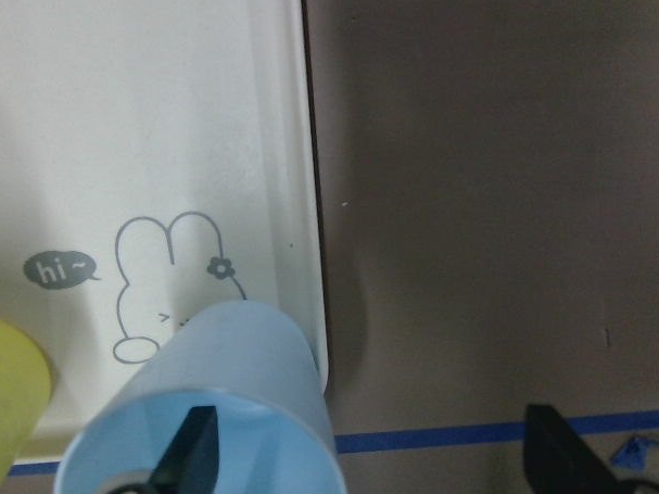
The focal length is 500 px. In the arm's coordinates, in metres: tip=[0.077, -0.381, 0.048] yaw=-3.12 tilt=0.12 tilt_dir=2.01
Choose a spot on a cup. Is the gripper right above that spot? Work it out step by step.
Cup: at (241, 358)
Spot straight below the gripper: (360, 339)
Error right in the image ≈ -0.040 m
Error up in the image ≈ 0.025 m (measured parallel to the ground, though from here the point appears below the landing spot)
Image right, in the arm's axes = (cos(yaw), sin(yaw)) = (cos(-3.12), sin(-3.12)) = (-1.000, -0.022)
Image up, in the arm's axes = (-sin(yaw), cos(yaw)) = (0.022, -1.000)
Move = error right × image right + error up × image up = -0.040 × (-1.000, -0.022) + 0.025 × (0.022, -1.000) = (0.041, -0.024) m
Target = tip + move = (0.077, -0.381) + (0.041, -0.024) = (0.118, -0.405) m
Distance to move = √(0.041² + (-0.024)²) = 0.048 m
Lined up (within 0.02 m)? 0.048 ≥ 0.02, so no
